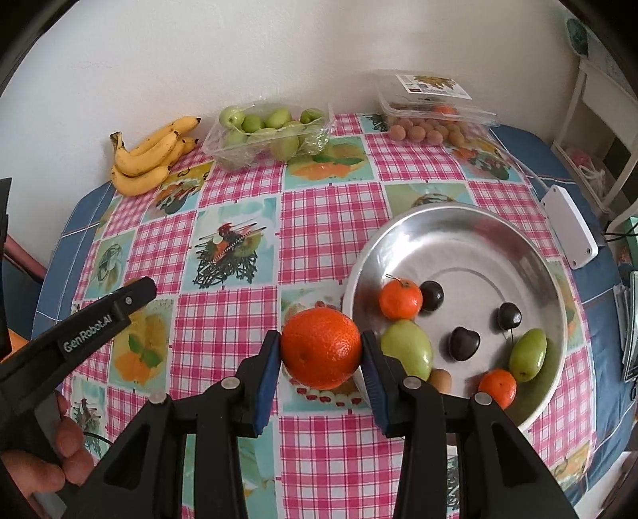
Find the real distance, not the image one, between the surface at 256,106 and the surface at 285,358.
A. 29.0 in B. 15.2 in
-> B. 15.2 in
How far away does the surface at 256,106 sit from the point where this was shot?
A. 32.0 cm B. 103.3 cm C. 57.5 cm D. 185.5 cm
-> A. 32.0 cm
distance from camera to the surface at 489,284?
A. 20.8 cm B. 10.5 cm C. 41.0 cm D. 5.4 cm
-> A. 20.8 cm
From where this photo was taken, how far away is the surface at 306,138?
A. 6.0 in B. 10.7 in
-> B. 10.7 in
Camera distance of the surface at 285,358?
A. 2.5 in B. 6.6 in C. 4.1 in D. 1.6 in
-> C. 4.1 in
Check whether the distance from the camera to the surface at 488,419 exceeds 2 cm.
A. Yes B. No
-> A. Yes
